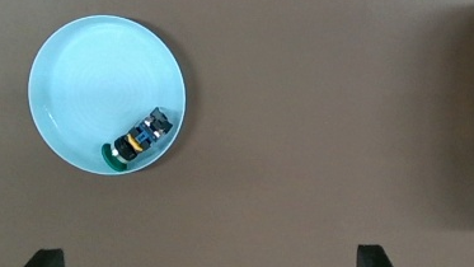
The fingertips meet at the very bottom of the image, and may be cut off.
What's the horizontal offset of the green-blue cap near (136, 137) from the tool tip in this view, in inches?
left 4.3 in
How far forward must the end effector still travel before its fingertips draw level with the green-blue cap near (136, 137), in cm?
37.4 cm
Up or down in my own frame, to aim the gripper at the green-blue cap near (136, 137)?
down
